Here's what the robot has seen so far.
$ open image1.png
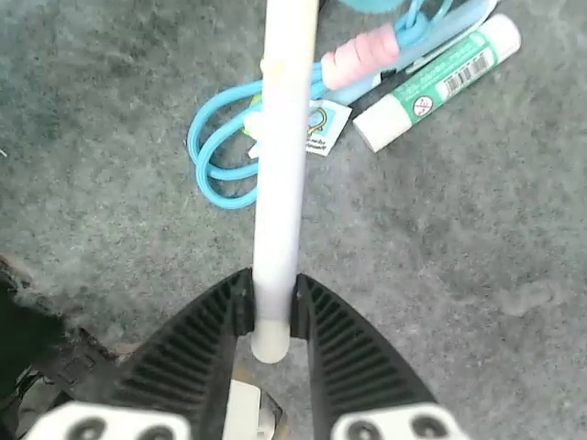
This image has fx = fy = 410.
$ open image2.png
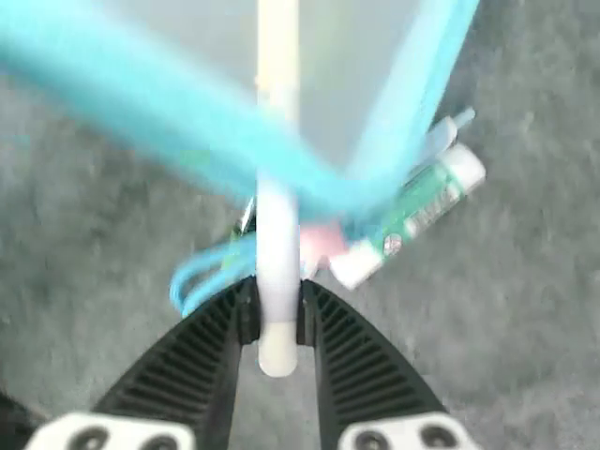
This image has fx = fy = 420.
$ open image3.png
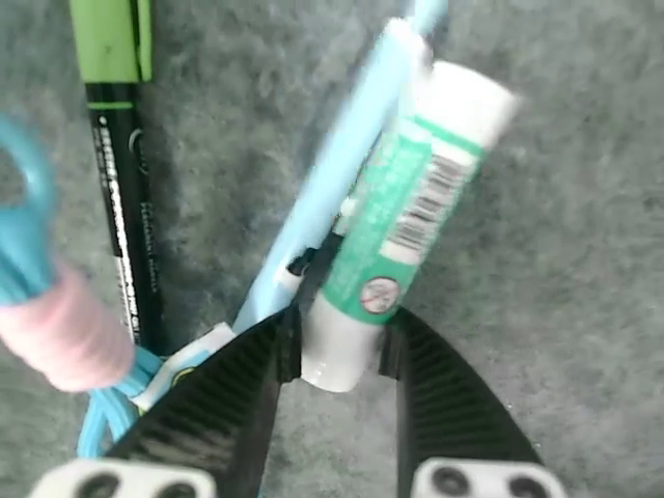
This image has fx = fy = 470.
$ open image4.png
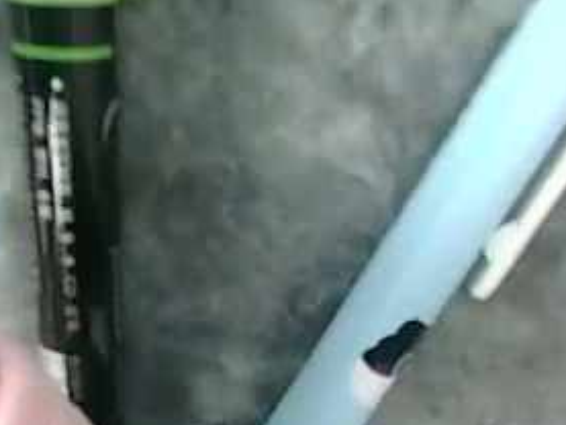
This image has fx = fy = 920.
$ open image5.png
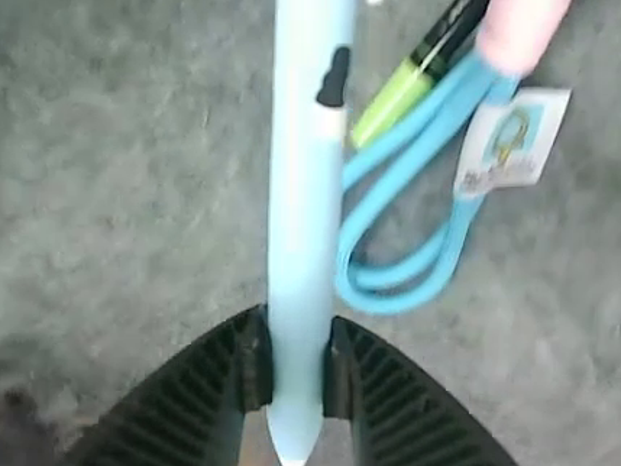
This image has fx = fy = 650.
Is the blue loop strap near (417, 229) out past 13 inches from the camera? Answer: no
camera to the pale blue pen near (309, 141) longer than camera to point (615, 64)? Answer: no
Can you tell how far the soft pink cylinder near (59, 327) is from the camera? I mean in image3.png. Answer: 2.9 inches
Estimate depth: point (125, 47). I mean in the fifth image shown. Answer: 6.8 inches
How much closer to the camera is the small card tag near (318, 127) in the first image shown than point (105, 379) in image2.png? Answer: 1.5 inches
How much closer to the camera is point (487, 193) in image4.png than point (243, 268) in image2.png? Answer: 4.1 inches
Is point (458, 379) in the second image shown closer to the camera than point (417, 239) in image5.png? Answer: no
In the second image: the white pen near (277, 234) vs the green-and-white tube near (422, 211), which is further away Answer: the green-and-white tube
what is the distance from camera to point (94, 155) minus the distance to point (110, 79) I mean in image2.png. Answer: 3.9 inches
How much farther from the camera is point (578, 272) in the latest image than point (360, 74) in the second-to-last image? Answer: 3.2 inches
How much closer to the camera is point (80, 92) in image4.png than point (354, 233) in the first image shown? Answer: 4.7 inches
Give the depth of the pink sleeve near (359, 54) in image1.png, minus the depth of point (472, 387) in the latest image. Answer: -2.2 inches
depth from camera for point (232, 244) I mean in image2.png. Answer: 8.4 inches
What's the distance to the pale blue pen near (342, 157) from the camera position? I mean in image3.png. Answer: 4.3 inches
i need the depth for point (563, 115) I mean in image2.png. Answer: 7.9 inches
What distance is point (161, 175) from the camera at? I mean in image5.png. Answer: 7.5 inches
